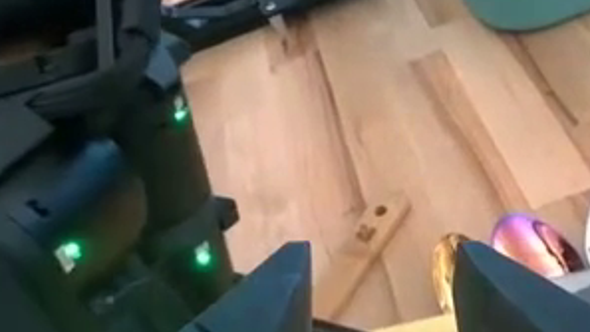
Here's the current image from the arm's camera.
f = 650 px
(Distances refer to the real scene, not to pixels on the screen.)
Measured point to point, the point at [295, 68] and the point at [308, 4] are 7 centimeters apart.
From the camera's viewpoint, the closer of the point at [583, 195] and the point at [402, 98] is the point at [583, 195].
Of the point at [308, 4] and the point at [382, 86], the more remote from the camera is the point at [308, 4].
